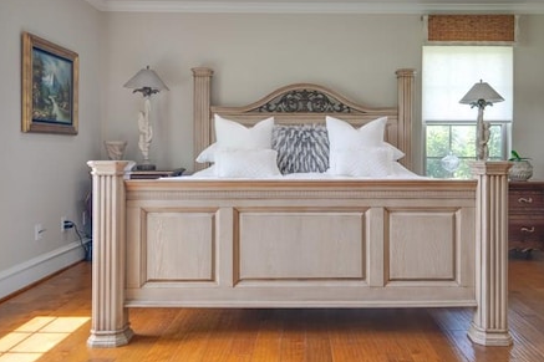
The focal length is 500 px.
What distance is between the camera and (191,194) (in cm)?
272

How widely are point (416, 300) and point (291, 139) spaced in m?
2.20

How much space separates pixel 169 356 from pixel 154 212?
2.40 feet

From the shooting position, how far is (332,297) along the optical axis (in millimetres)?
2720

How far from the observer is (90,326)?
119 inches

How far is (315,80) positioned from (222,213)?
2.77 meters

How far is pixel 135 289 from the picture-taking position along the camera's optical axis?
276cm

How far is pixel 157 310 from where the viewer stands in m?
3.29

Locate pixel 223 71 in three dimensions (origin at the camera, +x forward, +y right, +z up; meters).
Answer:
(5.18, -0.50, 1.13)

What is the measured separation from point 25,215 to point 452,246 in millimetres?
3096

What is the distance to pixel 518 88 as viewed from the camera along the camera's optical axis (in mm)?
5071

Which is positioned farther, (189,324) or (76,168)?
(76,168)

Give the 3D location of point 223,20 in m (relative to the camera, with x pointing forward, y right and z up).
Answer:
(5.15, -0.50, 1.66)

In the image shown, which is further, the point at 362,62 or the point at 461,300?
the point at 362,62

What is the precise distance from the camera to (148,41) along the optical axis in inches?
206

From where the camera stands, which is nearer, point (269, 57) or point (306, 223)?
point (306, 223)

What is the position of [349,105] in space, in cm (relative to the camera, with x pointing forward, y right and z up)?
(497, 78, 76)

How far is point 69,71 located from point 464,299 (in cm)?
374

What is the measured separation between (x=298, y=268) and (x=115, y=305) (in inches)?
38.1

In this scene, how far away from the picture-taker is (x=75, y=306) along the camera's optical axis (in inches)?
136

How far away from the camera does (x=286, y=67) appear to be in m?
5.13
